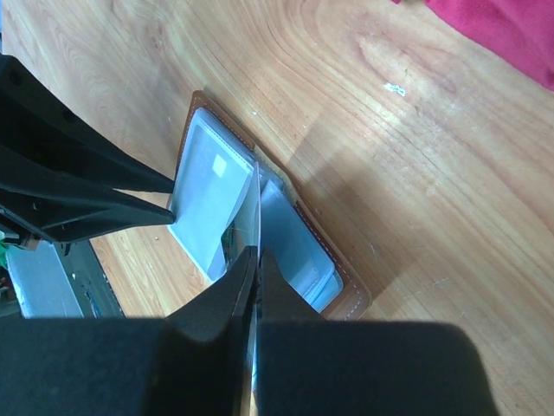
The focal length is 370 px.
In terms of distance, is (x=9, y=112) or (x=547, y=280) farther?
(x=9, y=112)

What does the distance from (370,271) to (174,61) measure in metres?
0.18

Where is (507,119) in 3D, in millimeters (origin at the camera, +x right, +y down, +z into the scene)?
(74, -28, 119)

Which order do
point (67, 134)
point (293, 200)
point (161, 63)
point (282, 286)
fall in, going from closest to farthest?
point (282, 286) < point (293, 200) < point (67, 134) < point (161, 63)

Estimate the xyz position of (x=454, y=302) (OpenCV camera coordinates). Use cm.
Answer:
(6.7, 3.6, 14.2)

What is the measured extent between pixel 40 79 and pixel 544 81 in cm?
52.9

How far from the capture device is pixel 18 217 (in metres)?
0.21

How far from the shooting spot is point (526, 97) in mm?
114

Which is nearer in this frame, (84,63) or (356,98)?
(356,98)

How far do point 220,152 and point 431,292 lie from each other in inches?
4.84

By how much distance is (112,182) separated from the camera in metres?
0.25

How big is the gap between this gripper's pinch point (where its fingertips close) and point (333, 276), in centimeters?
3.7

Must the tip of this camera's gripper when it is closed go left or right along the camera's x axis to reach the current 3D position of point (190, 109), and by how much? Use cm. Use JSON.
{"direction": "left", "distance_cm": 4.9}

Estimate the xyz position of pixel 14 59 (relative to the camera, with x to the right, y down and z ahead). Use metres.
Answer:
(-0.141, -0.080, 0.196)

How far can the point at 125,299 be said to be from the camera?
384 millimetres

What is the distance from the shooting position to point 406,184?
14.6 cm

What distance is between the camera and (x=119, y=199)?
8.76 inches

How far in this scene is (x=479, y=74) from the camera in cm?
12.2

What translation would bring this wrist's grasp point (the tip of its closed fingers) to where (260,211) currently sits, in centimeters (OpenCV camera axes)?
(-0.1, -1.7, 3.9)

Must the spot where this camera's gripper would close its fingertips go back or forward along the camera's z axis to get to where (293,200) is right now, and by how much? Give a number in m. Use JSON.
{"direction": "forward", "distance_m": 0.033}

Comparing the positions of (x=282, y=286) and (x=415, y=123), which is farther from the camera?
(x=415, y=123)

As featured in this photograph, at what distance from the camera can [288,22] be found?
17.2 cm

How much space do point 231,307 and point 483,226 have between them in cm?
9.5

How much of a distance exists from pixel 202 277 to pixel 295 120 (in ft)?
0.47

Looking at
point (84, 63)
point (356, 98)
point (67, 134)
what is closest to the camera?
point (356, 98)

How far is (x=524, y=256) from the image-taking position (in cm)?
12.2

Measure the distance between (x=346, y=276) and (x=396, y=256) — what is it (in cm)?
2.4
